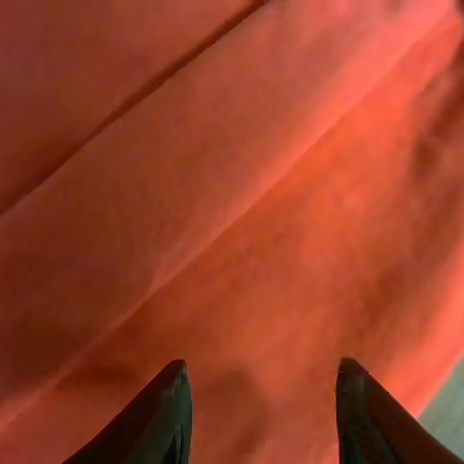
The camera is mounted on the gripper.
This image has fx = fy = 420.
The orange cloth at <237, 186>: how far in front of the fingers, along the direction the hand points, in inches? Approximately 1.7 inches.
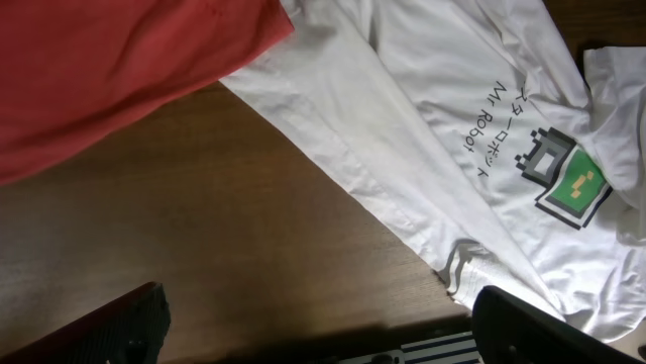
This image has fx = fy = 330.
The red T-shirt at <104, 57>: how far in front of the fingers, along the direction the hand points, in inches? Approximately 9.7 inches.
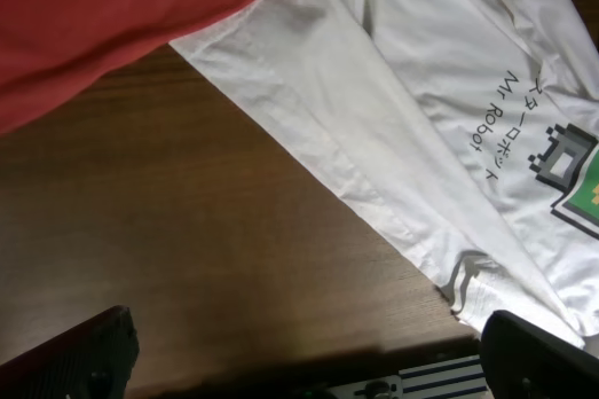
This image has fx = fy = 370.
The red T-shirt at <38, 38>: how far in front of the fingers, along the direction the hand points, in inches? Approximately 9.7 inches.
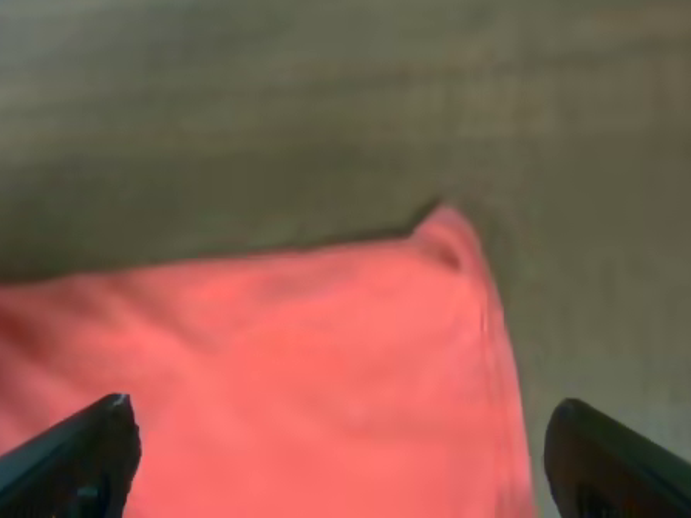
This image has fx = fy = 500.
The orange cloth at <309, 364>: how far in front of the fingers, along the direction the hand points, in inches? Approximately 5.6 inches.
